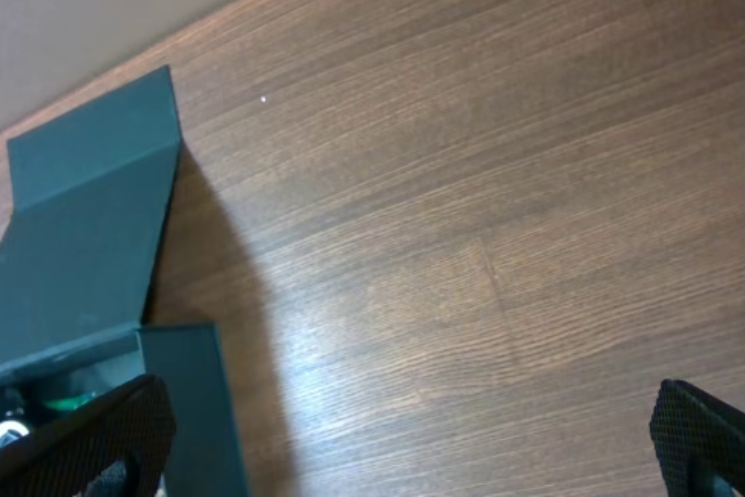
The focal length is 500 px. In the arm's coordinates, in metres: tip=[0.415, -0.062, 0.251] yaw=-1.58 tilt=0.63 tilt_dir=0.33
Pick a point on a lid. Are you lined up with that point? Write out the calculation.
Lid: pixel (59, 299)
Where the gripper would land if lowered straight down: (504, 328)
Gap right in the picture ≈ -0.333 m
Gap up in the picture ≈ 0.016 m
Picture right, in the arm's axes = (cos(yaw), sin(yaw)) = (cos(-1.58), sin(-1.58)) = (-0.009, -1.000)
Picture up, in the arm's axes = (-sin(yaw), cos(yaw)) = (1.000, -0.009)
Move = gap right * picture right + gap up * picture up = -0.333 * (-0.009, -1.000) + 0.016 * (1.000, -0.009) = (0.019, 0.333) m
New position = tip + move = (0.415, -0.062) + (0.019, 0.333) = (0.434, 0.271) m
Distance to move = sqrt(0.019^2 + 0.333^2) = 0.334 m
Lined up (within 0.02 m)? 0.334 >= 0.02, so no
